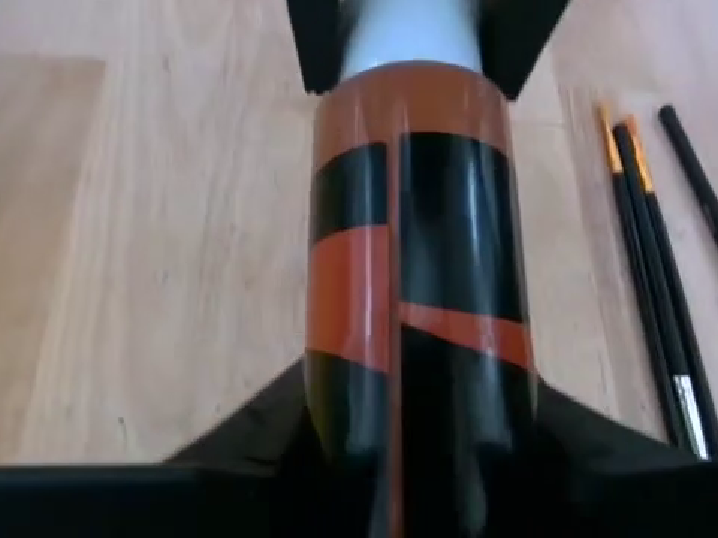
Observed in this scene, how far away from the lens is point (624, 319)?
0.562 feet

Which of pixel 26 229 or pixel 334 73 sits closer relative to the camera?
pixel 334 73

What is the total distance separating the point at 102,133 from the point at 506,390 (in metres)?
0.17

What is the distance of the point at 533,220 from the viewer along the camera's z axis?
0.18 meters

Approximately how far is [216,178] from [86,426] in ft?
0.29

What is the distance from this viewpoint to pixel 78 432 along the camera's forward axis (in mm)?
137

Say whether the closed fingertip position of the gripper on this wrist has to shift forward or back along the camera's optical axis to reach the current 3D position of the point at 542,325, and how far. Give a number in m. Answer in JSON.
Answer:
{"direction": "forward", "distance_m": 0.057}

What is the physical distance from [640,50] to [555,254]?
11.5 cm

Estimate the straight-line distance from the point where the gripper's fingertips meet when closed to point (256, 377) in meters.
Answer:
0.06

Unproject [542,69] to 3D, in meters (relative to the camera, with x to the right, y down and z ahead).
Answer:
(0.078, -0.085, 0.208)

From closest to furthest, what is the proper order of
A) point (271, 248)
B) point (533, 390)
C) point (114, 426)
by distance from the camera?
point (533, 390) < point (114, 426) < point (271, 248)

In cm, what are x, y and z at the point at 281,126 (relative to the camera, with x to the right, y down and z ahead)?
(-2.9, -5.4, 18.2)

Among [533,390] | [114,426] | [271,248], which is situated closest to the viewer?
[533,390]

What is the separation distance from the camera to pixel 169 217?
0.538ft

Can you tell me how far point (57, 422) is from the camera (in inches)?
5.40

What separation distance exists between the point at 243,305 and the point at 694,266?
0.17 metres

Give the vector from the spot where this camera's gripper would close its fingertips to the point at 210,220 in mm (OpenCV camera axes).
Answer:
(-58, -37, 56)

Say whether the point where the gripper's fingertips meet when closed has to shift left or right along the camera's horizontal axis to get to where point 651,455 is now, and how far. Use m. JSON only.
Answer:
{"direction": "right", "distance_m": 0.028}

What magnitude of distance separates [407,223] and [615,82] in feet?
0.64

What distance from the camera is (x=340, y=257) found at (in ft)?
0.21

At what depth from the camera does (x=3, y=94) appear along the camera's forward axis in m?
0.17

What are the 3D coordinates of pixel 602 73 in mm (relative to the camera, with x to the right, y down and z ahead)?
(104, -84, 211)

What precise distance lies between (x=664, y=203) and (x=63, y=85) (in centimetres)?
23.4

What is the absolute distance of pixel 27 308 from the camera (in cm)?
14.7

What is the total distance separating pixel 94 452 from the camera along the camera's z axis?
0.14 meters

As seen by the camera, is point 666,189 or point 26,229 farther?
point 666,189
